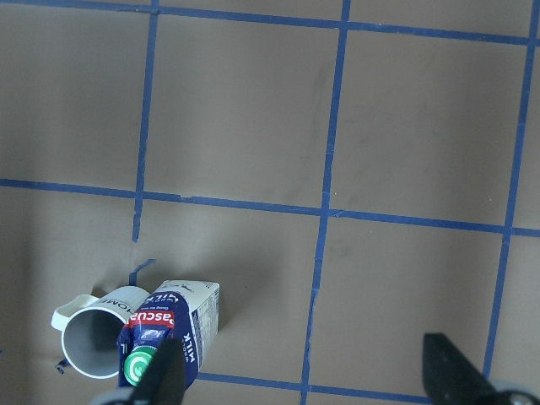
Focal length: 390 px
<question>Is the cup left or right of the robot hand? Format: JSON</question>
<answer>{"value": "left"}</answer>
<question>Tell me the along-axis distance from the gripper's tips to the cup. [centimeters] Format: JSON</question>
<answer>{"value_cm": 31.4}</answer>
